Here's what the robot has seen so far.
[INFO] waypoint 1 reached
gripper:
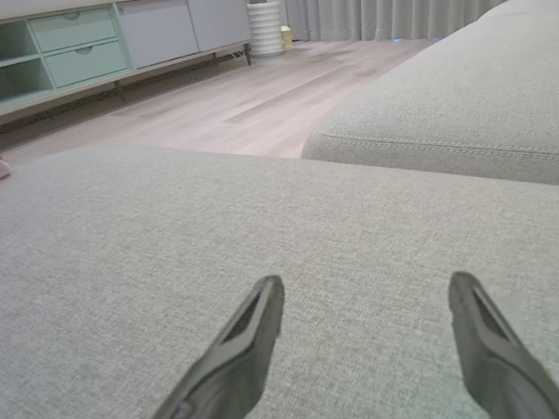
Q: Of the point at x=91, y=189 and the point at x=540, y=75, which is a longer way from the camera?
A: point at x=540, y=75
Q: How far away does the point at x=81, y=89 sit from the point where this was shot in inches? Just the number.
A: 87.6
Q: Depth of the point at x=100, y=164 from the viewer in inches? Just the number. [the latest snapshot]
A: 16.4
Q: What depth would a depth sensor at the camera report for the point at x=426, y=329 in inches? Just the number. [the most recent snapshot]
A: 5.4
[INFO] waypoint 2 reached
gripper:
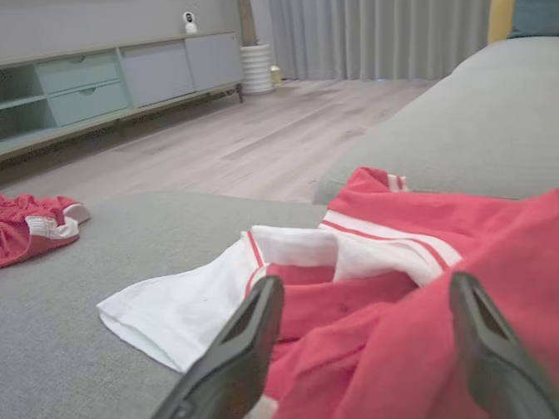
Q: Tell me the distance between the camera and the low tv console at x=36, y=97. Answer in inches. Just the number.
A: 84.6
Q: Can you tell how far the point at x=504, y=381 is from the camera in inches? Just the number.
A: 2.6
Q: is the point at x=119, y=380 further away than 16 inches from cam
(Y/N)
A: N
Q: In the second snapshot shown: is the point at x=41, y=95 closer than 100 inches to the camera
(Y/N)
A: Y
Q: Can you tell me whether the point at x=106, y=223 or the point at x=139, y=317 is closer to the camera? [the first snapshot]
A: point at x=139, y=317
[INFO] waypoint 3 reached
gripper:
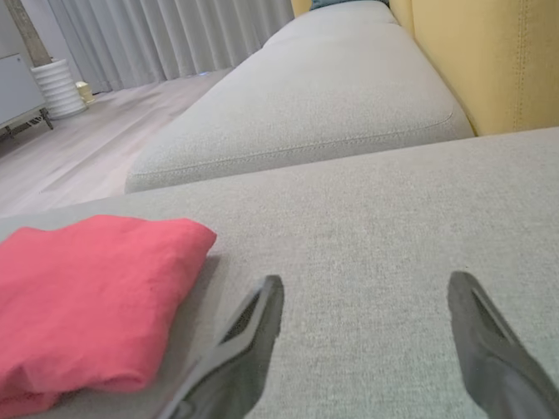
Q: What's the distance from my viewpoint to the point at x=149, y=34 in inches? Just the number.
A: 149.8
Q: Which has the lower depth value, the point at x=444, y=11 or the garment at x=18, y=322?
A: garment at x=18, y=322
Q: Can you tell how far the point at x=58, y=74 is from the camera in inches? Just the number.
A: 130.8
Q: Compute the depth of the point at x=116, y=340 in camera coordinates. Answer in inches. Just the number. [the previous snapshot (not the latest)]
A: 11.3
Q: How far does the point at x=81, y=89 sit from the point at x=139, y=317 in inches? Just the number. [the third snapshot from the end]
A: 90.7
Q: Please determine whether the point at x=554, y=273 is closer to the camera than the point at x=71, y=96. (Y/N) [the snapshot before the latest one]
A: Y
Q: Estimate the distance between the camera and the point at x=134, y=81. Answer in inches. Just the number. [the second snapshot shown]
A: 100.2
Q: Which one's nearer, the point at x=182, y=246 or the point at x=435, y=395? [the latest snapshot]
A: point at x=435, y=395
